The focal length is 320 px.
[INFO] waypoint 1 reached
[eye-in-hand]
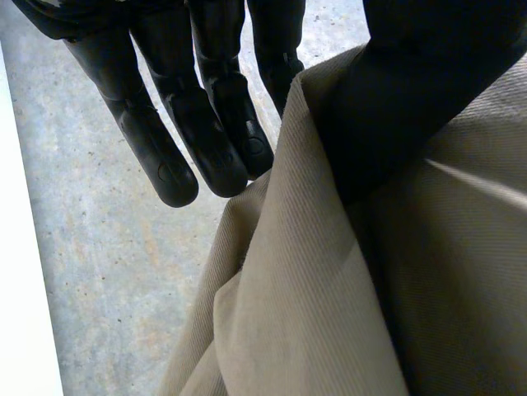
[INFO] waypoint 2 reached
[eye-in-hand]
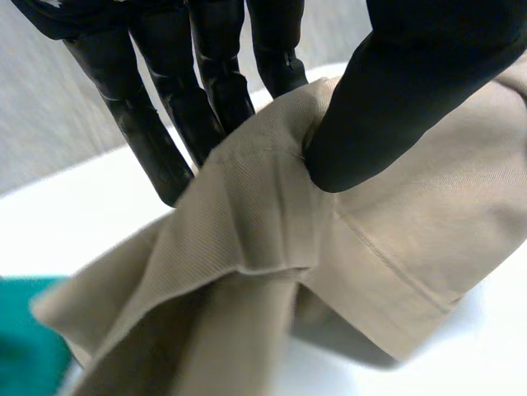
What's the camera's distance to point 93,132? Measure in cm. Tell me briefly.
The depth of point 93,132 is 58.5 centimeters.
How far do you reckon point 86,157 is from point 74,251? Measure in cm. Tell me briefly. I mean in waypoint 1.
Point 74,251 lies at a distance from point 86,157 of about 21.9 centimeters.
